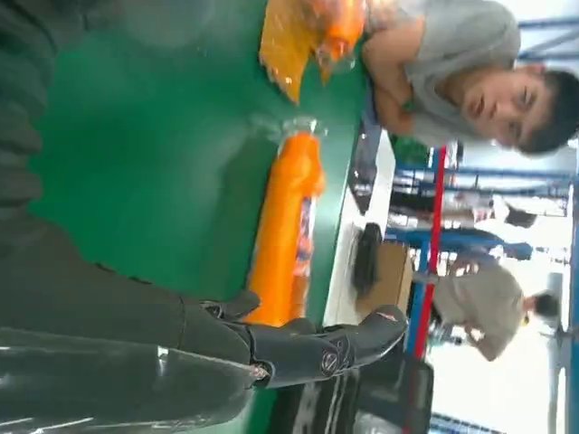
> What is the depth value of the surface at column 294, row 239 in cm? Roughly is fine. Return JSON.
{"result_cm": 47}
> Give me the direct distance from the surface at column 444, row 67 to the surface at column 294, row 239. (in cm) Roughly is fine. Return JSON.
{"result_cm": 58}
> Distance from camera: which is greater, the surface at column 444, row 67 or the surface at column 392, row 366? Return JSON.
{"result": "surface at column 392, row 366"}
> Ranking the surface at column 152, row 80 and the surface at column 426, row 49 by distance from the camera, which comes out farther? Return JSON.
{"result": "surface at column 426, row 49"}
